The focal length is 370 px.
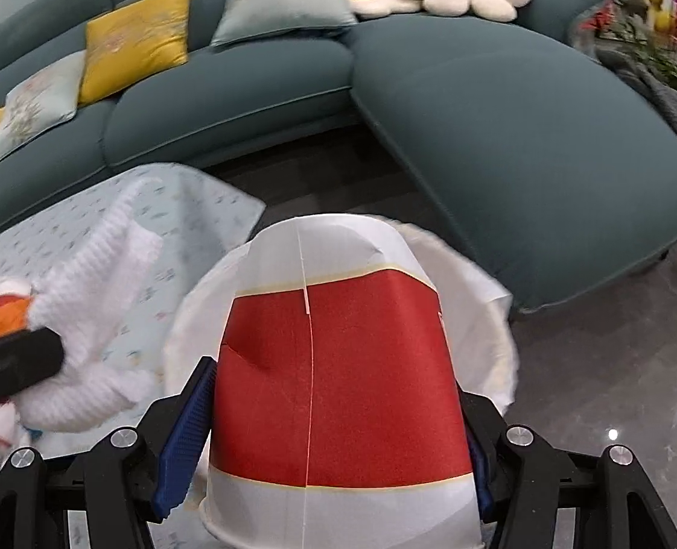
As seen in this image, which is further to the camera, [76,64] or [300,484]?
[76,64]

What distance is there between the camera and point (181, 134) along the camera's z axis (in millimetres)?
832

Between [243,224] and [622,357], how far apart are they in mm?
856

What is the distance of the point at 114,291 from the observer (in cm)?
12.6

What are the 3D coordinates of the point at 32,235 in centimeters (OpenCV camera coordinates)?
(-48.3, -6.0, 44.4)

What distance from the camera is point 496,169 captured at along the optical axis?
19.04 inches

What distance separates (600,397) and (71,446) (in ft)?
2.884

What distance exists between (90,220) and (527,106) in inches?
28.47

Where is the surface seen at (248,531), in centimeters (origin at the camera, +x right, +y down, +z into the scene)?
(-2.0, 6.0, 7.0)

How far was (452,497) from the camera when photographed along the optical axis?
0.205ft

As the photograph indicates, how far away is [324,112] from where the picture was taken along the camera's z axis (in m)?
0.929

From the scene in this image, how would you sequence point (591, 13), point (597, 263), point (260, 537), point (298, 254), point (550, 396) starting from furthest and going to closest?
point (591, 13), point (550, 396), point (597, 263), point (298, 254), point (260, 537)

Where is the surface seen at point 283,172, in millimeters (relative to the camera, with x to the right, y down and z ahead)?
(-175, -330, 1175)

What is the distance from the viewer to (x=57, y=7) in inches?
34.07

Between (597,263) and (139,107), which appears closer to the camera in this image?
(597,263)

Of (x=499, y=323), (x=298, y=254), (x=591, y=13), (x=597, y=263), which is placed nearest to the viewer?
(x=298, y=254)

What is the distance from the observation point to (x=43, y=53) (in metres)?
0.932

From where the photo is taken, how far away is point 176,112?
813 millimetres

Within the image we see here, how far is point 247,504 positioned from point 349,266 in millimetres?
62

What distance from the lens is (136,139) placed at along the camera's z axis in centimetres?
80.5

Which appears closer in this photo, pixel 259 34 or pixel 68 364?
pixel 68 364

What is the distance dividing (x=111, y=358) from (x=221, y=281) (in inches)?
5.15

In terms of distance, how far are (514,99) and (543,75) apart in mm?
164
